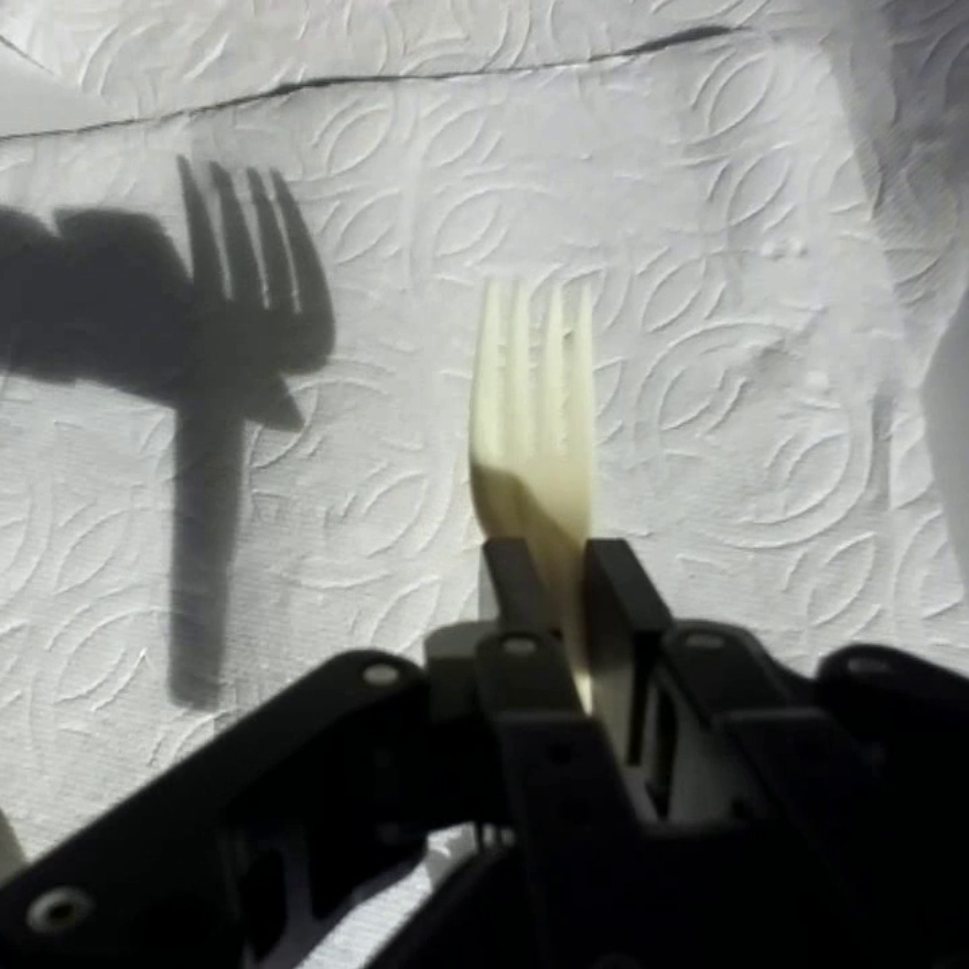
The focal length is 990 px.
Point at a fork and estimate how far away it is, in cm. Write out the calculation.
Location: (529, 378)
Edge pixels: (473, 495), (592, 495)
Apparent size = 592 - 473 = 119 px
Physical size ≈ 2.2 cm
Depth = focal length × physical size / apparent size = 990 × 2.2 / 119 = 18.3 cm
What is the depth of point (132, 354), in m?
0.260
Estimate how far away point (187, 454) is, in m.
0.251
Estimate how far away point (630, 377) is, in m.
0.247
